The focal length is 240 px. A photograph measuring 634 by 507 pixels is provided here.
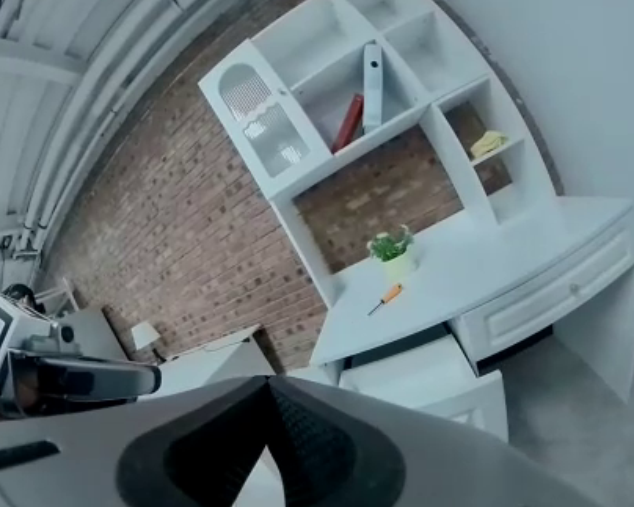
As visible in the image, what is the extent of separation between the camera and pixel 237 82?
0.832 meters

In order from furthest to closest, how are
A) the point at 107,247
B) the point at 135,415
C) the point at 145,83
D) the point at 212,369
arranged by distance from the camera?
the point at 107,247 > the point at 145,83 > the point at 212,369 > the point at 135,415

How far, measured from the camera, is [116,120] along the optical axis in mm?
1298

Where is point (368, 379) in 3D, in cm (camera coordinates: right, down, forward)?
(16.1, 36.8, 65.8)

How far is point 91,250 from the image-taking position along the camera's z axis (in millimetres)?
1638

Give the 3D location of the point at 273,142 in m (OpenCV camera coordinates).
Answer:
(-0.156, -0.435, 0.864)

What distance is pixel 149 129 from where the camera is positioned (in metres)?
1.291

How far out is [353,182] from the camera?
1142mm

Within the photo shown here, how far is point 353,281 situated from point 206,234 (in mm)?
919

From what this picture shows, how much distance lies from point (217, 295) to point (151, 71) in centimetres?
163.3

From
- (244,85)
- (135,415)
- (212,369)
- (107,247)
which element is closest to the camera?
(135,415)

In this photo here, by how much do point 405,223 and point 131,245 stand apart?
1908 millimetres

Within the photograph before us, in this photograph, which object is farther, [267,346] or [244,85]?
[267,346]

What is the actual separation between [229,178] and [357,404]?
1.371 m

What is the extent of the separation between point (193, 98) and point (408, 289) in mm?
1567

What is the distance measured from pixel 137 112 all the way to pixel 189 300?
1471 mm

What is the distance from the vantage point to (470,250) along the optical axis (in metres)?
0.779

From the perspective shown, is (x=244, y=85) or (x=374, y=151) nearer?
(x=244, y=85)

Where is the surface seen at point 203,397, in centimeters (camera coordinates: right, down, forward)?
(-4.5, 6.0, 8.0)

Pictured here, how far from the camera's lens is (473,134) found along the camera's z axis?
39.22 inches

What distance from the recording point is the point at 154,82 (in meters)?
1.221

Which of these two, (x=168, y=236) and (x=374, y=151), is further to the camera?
(x=168, y=236)

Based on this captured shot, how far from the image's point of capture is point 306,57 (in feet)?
3.228
